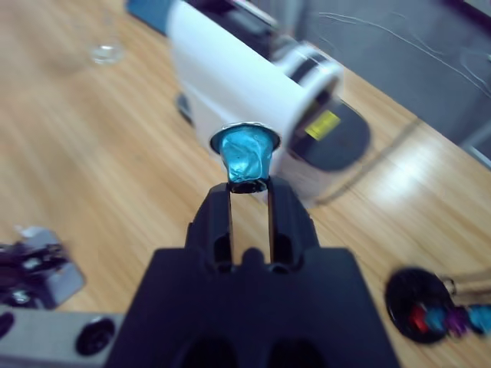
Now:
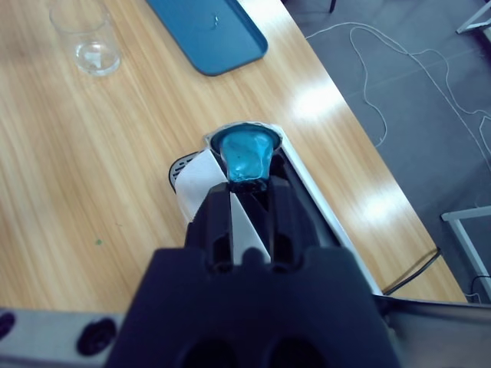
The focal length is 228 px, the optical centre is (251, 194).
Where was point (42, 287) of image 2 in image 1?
[105, 193]
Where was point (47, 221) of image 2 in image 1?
[99, 153]
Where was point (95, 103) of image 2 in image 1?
[114, 80]
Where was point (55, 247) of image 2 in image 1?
[108, 167]
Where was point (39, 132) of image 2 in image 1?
[80, 104]
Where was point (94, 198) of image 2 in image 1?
[128, 134]
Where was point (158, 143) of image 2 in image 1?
[164, 93]
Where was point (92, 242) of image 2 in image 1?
[134, 160]
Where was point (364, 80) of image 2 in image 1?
[335, 56]
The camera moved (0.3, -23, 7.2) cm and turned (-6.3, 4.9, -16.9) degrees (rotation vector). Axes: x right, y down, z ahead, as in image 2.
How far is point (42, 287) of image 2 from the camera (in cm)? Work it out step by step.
Same point in image 1: (105, 193)
Lens distortion: too large to triangulate
Depth by eye ≈ 27.3 cm
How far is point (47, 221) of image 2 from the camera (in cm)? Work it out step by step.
Same point in image 1: (99, 153)
Lens distortion: small
With the camera's turn undone = (99, 153) rotated by (6.3, -4.9, 16.9) degrees = (87, 73)
Parallax in y = 73 − 221 = -148 px
Pixels from centre = 73 − 194 = -121 px
Depth = (focal length × move down − pixels from centre × move ahead) ÷ parallax = (228 × (-23) − (-121) × 7.2) ÷ (-148) = (-5244 − (-871.2)) ÷ (-148) = -4372.8 ÷ (-148) = 29.5 cm
